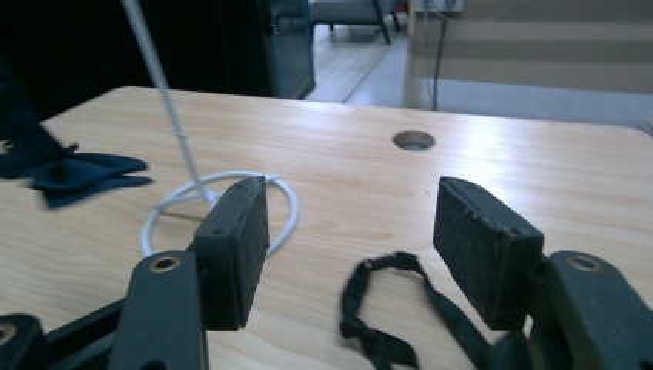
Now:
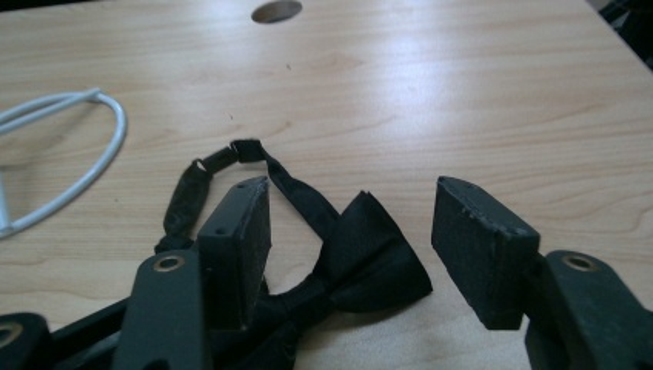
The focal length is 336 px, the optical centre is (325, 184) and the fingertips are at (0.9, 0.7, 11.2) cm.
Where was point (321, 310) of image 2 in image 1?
out of view
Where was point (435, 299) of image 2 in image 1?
out of view
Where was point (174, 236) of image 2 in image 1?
[352, 317]
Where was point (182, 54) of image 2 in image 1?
[337, 159]
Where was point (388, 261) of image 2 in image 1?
out of view
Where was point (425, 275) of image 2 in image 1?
out of view
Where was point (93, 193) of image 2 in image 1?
[275, 260]
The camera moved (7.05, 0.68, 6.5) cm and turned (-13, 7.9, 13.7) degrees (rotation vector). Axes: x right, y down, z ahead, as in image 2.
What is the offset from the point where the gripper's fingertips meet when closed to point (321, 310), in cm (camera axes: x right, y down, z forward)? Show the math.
In image 1: out of view, so can't triangulate
Depth ≈ 12.0 cm
Right of the camera = (x - centre x) × depth / focal length = (321 - 325) × 12.0 / 336 = -0.1 cm
Down from the camera = (y - centre y) × depth / focal length = (310 - 184) × 12.0 / 336 = 4.5 cm
From the fingertips = (right, down, depth) - fingertips = (-0.1, 4.5, 12.0) - (0.9, 0.7, 11.2) = (-1.0, 3.8, 0.8) cm
Between the fingers? no
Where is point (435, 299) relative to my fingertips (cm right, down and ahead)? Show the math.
In image 1: out of view, so can't triangulate
Depth ≈ 13.4 cm
Right of the camera = (x - centre x) × depth / focal length = (435 - 325) × 13.4 / 336 = 4.4 cm
Down from the camera = (y - centre y) × depth / focal length = (299 - 184) × 13.4 / 336 = 4.6 cm
From the fingertips = (right, down, depth) - fingertips = (4.4, 4.6, 13.4) - (0.9, 0.7, 11.2) = (3.5, 3.9, 2.2) cm
Between the fingers? no
